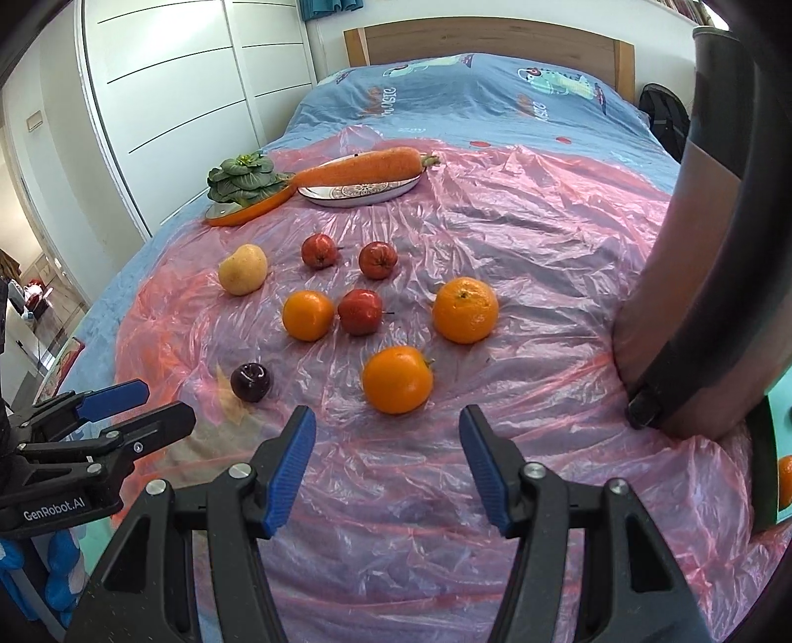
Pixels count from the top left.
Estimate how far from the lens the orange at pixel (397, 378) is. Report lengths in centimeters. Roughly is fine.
17
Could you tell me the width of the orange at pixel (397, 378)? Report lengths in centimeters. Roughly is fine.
4
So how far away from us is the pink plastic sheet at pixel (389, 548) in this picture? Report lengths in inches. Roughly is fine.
5
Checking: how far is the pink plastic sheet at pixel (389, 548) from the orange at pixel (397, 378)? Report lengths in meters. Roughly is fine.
0.09
